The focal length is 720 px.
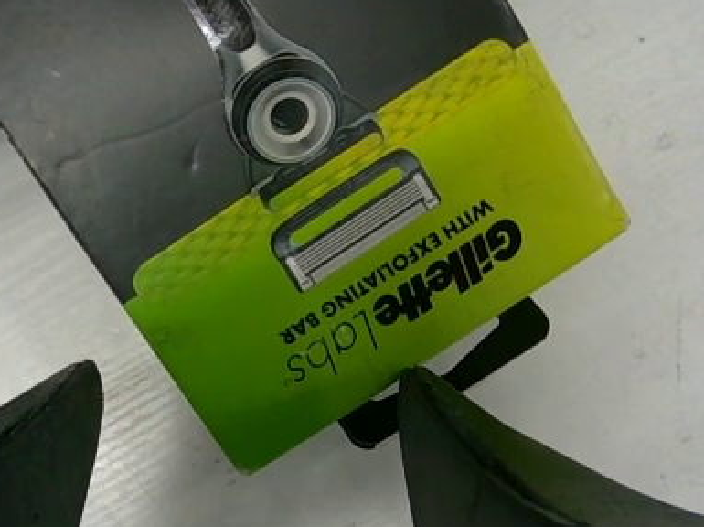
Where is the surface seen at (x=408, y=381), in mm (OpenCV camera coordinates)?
(11, 23, 141)

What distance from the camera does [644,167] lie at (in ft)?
0.700

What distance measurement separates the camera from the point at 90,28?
13.1cm

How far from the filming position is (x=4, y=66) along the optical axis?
0.129 m

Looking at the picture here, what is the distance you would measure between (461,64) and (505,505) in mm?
88

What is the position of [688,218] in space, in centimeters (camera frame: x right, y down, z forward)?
(9.4, -1.2, 21.2)

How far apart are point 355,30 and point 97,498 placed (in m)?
0.141

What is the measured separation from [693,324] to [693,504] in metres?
0.049

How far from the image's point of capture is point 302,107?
5.38 inches

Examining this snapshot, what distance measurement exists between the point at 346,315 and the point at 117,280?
0.146ft

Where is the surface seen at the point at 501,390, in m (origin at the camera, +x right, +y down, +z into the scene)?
(0.041, 0.035, 0.203)

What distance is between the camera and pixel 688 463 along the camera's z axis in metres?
0.204

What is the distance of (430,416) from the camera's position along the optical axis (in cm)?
12.3

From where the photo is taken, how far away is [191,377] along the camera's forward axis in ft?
0.442

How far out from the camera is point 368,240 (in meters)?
0.141

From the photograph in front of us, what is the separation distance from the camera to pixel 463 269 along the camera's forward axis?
14.6 cm

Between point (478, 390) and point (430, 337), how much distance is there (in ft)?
0.208

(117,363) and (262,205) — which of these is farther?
(117,363)

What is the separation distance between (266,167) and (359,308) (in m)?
0.033

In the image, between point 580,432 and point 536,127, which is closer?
point 536,127
